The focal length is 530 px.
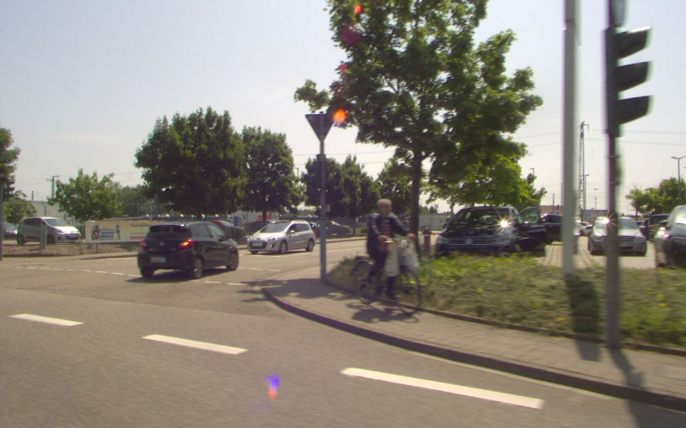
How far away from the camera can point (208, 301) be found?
964 cm

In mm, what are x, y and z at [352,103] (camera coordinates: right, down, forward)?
(237, -2900, 14457)

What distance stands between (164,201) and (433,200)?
16.6 metres

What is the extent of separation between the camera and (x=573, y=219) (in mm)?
8580

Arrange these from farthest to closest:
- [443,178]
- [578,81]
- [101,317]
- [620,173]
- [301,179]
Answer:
[301,179] → [443,178] → [578,81] → [101,317] → [620,173]

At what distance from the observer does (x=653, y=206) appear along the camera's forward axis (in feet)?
190

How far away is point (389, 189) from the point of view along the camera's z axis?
66.8 m

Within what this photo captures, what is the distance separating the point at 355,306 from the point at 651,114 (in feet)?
15.6

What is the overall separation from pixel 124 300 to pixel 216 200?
22183 millimetres

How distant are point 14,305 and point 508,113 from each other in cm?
1138

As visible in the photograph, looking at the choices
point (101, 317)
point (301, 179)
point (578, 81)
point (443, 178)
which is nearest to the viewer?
point (101, 317)

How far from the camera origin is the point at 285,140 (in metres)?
41.5

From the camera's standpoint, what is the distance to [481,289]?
8.18m

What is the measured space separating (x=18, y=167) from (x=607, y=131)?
26.9 metres

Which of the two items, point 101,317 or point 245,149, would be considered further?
point 245,149

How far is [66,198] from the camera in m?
46.1

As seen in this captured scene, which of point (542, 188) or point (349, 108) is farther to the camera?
point (542, 188)

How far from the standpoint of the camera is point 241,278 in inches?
537

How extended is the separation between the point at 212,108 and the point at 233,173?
13.9ft

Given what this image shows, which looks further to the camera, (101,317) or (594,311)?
(101,317)

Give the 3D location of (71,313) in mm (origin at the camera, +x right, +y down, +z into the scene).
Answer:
(-4421, 1554, 8266)

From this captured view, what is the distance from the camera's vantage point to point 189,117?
107ft

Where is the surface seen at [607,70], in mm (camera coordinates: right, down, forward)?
(2860, -1505, 6004)
